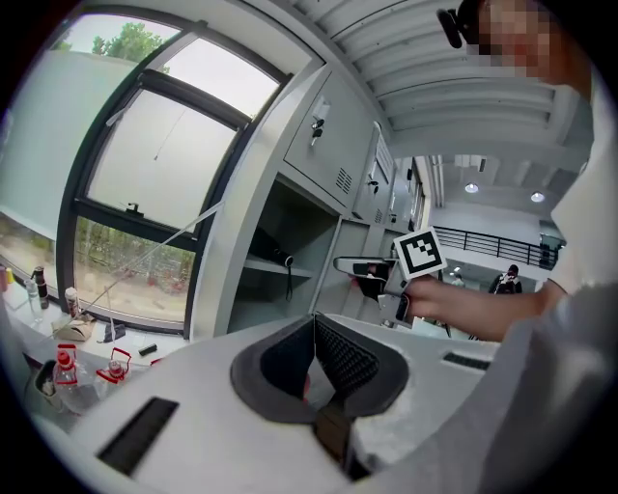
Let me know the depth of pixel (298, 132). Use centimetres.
Maybe 29.9 centimetres.

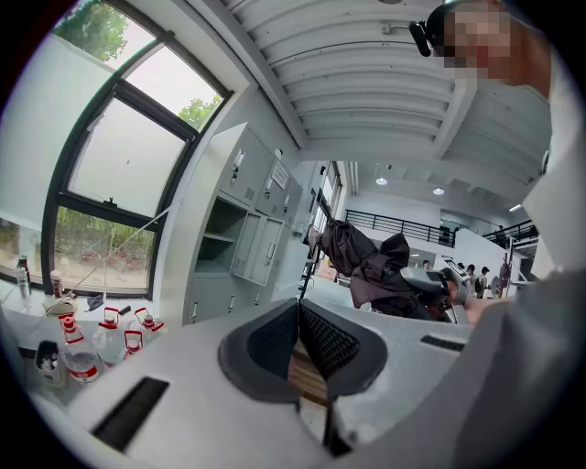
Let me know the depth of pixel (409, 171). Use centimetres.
Maybe 427.6 centimetres.

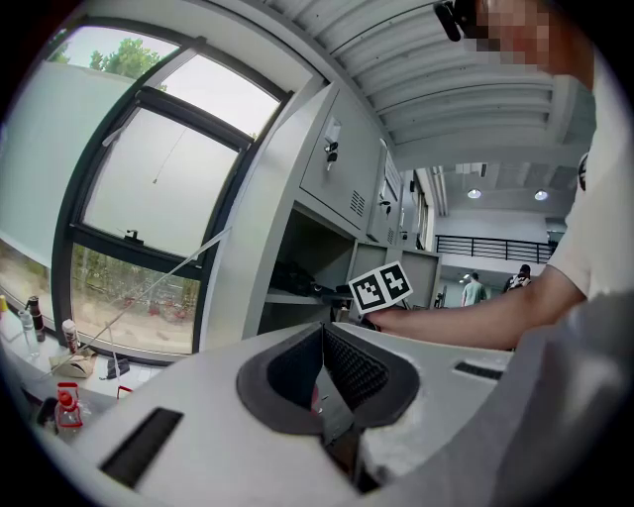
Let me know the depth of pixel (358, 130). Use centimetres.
Maybe 42.1 centimetres.

